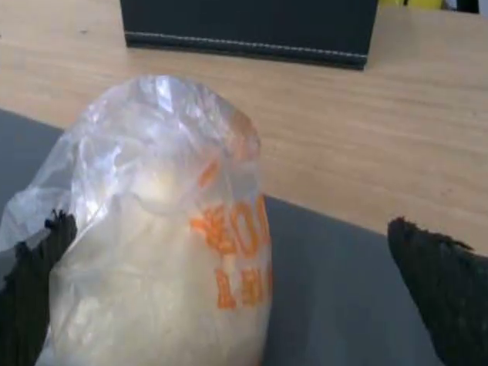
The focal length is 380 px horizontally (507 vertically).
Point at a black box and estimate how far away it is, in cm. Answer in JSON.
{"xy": [292, 5], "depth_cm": 28.0}
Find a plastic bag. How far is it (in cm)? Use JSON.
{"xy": [149, 364], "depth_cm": 10.2}
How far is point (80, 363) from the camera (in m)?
0.102
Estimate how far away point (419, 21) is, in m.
0.331
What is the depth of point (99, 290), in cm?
10.7
